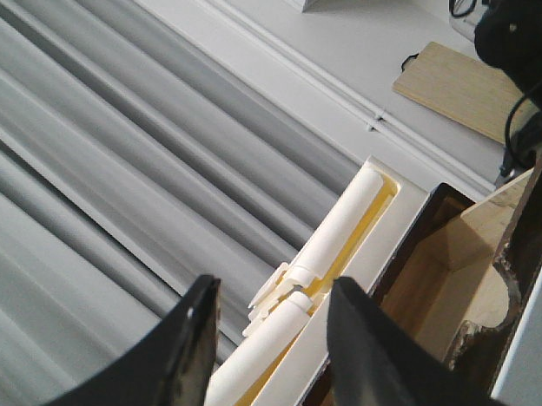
(1) how far behind the surface at x=90, y=180, depth-wise, is the light wooden board located at x=455, y=89 (inches)?
Solution: 12.5 inches
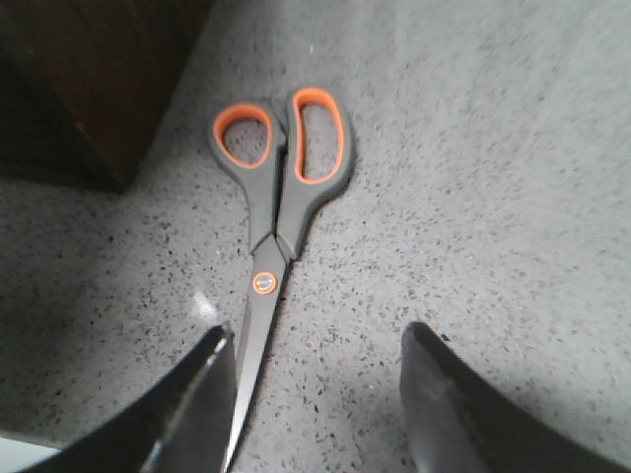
(2) how far behind the surface at x=223, y=354, depth-wise, is the scissors located at x=282, y=187 (inches)?
Solution: 5.7 inches
